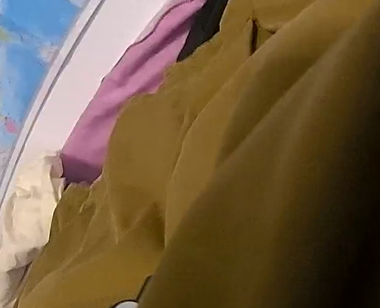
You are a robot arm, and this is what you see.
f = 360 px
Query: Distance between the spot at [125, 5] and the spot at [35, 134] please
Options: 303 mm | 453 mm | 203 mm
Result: 303 mm
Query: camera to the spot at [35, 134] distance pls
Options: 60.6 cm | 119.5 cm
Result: 60.6 cm
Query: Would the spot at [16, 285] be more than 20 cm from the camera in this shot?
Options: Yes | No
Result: Yes
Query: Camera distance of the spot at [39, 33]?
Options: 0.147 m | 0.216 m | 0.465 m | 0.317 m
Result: 0.465 m
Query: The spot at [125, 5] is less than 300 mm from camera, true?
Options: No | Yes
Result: No
